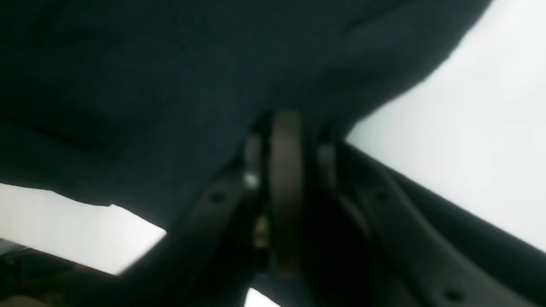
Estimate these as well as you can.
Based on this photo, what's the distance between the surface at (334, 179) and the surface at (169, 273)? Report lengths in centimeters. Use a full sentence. Going straight from the surface at (334, 179) to the surface at (169, 273) covers 4.6 cm.
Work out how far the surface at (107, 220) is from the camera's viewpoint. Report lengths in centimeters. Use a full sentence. The surface at (107, 220) is at a depth of 26.6 cm.
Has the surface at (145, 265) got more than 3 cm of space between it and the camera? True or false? true
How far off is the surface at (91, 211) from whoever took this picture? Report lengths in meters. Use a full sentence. The surface at (91, 211) has a depth from the camera of 0.278 m.
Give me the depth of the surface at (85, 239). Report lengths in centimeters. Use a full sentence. Relative to the camera, the surface at (85, 239) sits at a depth of 29.4 cm.
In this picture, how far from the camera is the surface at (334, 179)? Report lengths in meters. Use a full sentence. The surface at (334, 179) appears at a camera distance of 0.094 m.
